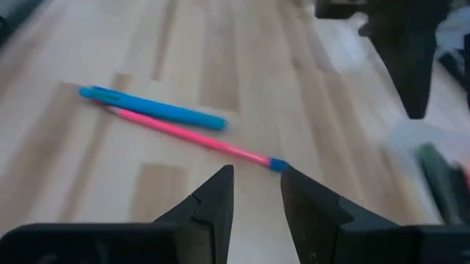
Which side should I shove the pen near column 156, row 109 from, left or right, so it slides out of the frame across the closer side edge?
right
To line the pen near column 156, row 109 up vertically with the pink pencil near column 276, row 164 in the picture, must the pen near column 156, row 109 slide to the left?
no
